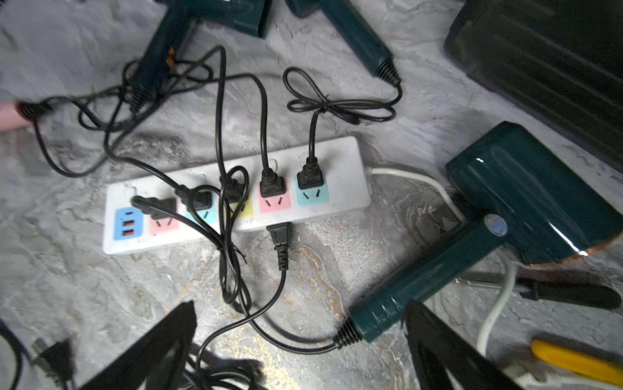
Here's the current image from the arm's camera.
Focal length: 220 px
Operator: If this photo were printed on thin paper and held up to a light, would the small green dryer @ [525, 196] look to the left or right of the loose plug @ [279, 236] when seen from the front?
Robot: right
Operator: Put a dot at the midpoint of the loose plug @ [279, 236] and the small green dryer @ [525, 196]: is the loose plug @ [279, 236] to the dot's right or left?
Robot: left
